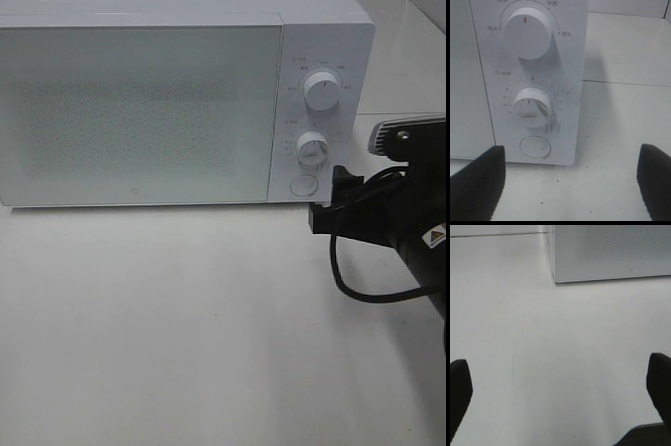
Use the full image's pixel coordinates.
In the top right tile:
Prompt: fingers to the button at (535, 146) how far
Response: Around 6.1 in, I'd say.

